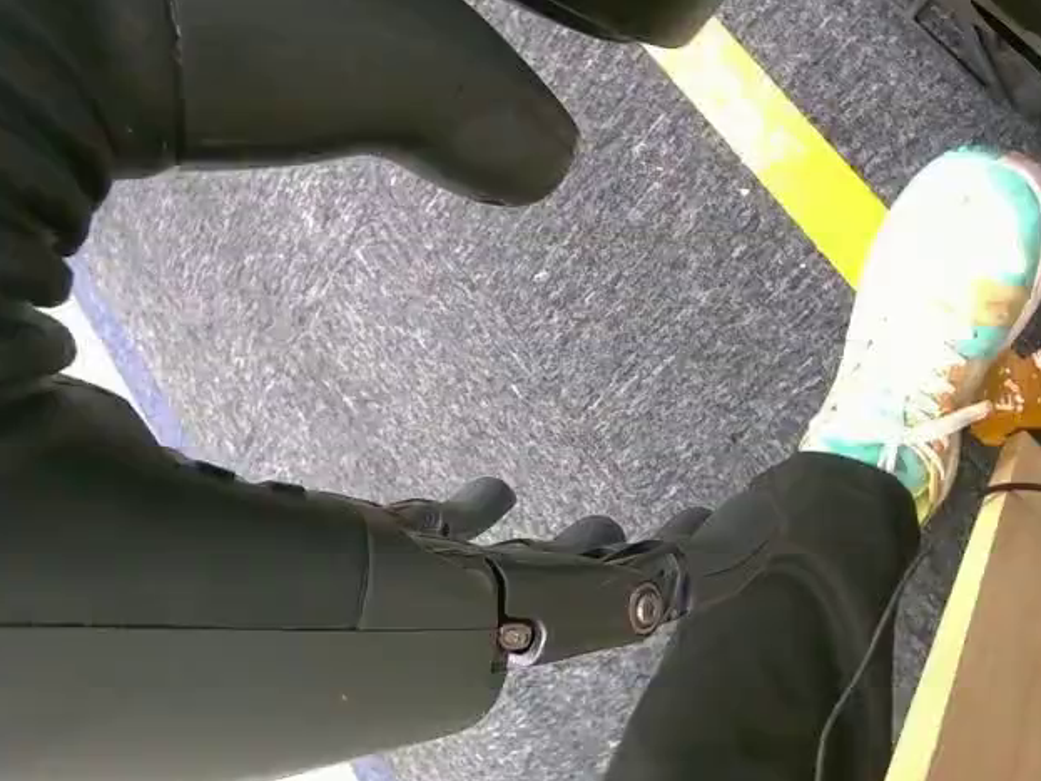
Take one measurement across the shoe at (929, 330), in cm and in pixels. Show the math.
Physical span ≈ 21.0 cm
Edge pixels: (870, 463), (1010, 154)
Apparent span = sqrt((1010 - 870)^2 + (463 - 154)^2) = 339 px
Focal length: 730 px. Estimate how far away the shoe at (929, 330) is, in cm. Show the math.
Depth = focal length * physical span / apparent span = 730 * 21.0 / 339 = 45.2 cm
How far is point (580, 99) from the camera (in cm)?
72.4
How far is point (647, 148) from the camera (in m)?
0.696
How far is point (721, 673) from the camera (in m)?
0.429
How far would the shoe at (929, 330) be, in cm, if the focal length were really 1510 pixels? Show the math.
Depth = focal length * physical span / apparent span = 1510 * 21.0 / 339 = 93.5 cm
